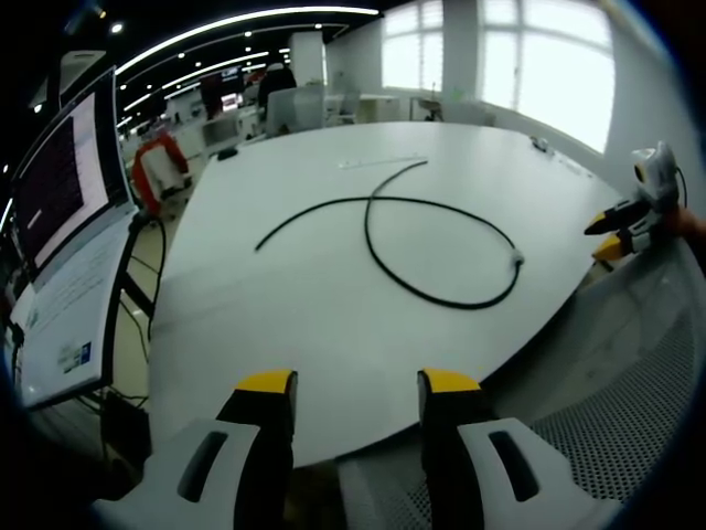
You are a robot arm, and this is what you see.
camera range to the spot at [502, 173]: 61 centimeters
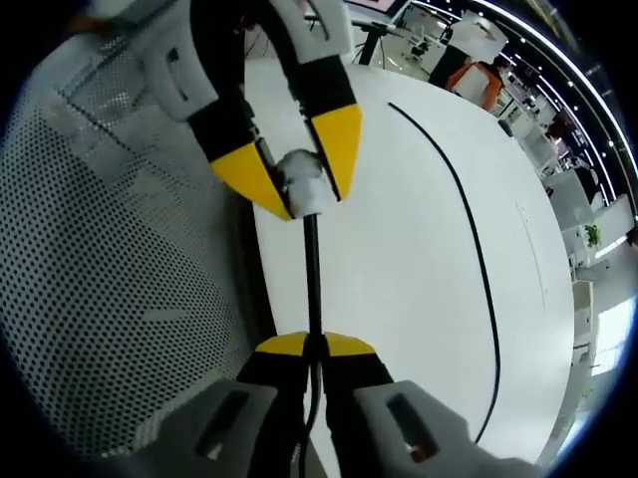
camera range to the spot at [384, 159]: 26 centimeters
